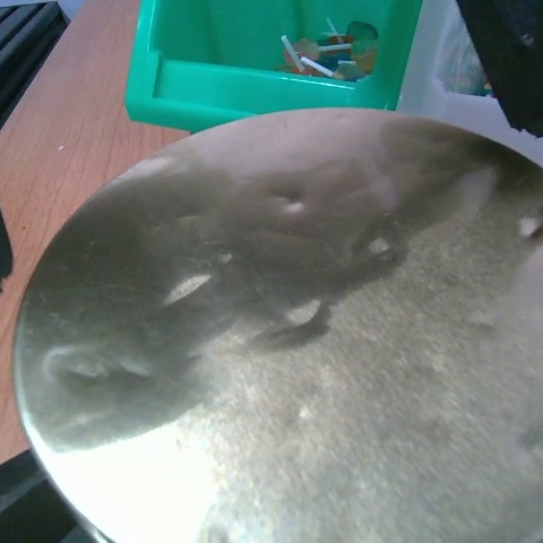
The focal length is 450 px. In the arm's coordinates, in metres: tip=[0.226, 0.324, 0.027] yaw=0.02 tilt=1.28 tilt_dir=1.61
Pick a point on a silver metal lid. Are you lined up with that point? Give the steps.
Silver metal lid: at (326, 325)
Spot straight below the gripper: (330, 427)
Error right in the picture ≈ 0.002 m
Error up in the picture ≈ -0.006 m, after correcting for the viewing angle (in raw pixels, the point is above the landing spot)
Picture right, in the arm's axes = (cos(yaw), sin(yaw)) = (cos(0.02), sin(0.02)) = (1.000, 0.020)
Picture up, in the arm's axes = (-sin(yaw), cos(yaw)) = (-0.020, 1.000)
Move = error right * picture right + error up * picture up = 0.002 * (1.000, 0.020) + (-0.006) * (-0.020, 1.000) = (0.002, -0.006) m
Goal = tip + move = (0.226, 0.324) + (0.002, -0.006) = (0.228, 0.318) m
Distance to move = sqrt(0.002^2 + (-0.006)^2) = 0.006 m
Lined up (within 0.02 m)? 0.006 < 0.02, so yes
